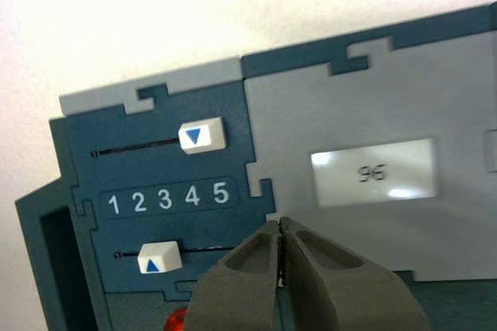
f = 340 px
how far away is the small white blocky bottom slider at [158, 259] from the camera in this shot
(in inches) approx. 6.2 inches
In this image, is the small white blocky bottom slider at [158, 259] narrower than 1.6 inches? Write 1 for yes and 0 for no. 1
